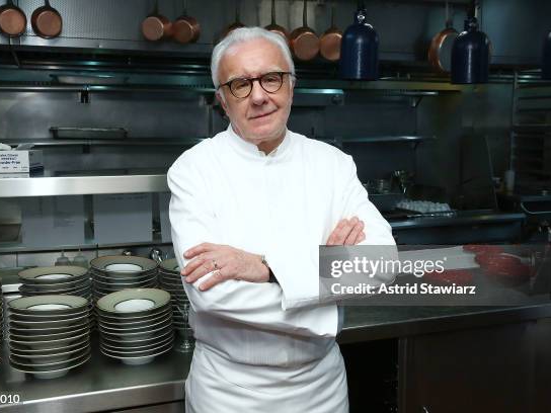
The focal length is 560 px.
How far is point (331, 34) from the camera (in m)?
3.56
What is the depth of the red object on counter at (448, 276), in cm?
231.6
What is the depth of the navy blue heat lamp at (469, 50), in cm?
240.4
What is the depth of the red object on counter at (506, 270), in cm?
231.4
